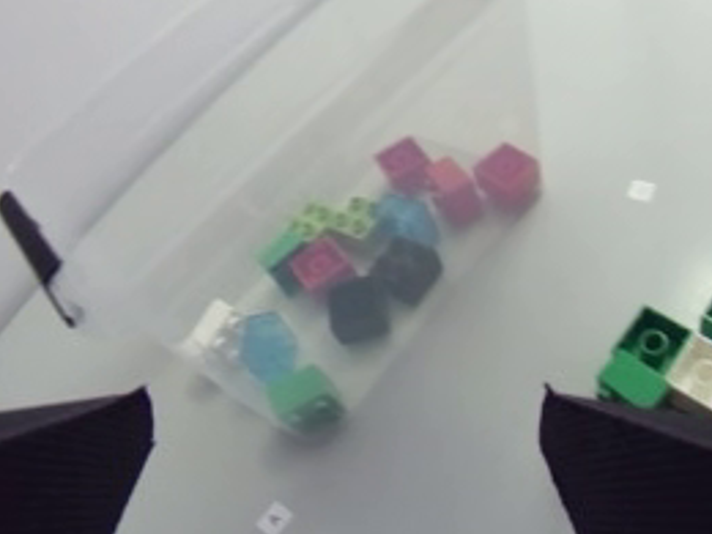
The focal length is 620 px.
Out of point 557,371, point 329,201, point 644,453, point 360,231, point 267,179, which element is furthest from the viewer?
point 557,371

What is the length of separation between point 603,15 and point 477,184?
11.15 inches

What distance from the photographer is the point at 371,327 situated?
0.32m

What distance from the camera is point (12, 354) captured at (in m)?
0.51

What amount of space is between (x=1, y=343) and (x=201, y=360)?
39.1 cm

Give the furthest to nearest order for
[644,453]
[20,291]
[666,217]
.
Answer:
[20,291]
[666,217]
[644,453]

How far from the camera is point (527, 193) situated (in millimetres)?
379

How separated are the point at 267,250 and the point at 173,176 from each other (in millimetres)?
161

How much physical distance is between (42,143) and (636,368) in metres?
0.33

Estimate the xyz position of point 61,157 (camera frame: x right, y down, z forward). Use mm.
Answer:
(-170, -62, 326)

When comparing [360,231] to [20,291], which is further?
[20,291]

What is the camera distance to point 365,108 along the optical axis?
23.0 centimetres

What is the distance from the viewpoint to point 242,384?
0.896 ft

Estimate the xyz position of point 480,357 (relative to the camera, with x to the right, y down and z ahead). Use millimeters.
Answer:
(69, 50, 337)

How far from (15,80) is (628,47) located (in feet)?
1.77

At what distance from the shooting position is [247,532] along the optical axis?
0.32 m

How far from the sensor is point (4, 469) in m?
0.06

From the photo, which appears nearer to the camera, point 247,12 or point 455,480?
point 455,480

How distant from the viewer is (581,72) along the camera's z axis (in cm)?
45.3

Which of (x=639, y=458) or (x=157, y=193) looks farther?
(x=157, y=193)

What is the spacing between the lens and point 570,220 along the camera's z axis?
0.37m

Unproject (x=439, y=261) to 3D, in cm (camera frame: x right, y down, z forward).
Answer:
(4.6, -0.3, 34.1)

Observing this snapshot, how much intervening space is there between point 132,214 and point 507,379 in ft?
0.79
